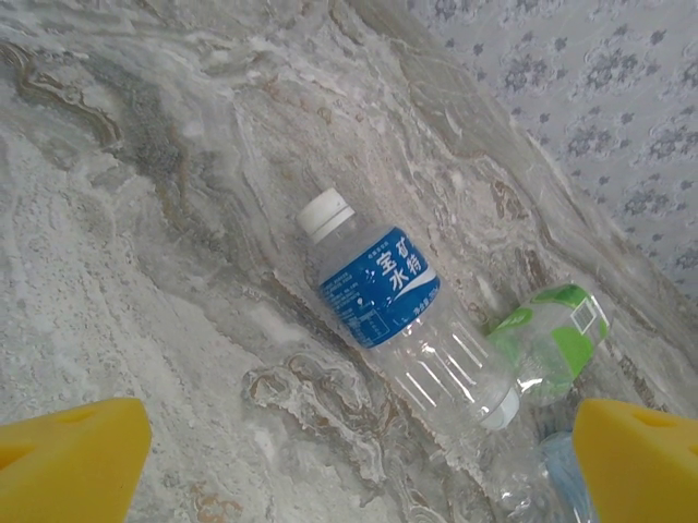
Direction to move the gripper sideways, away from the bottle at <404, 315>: left.
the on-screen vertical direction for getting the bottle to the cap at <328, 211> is up
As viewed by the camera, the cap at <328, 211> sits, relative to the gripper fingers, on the left.
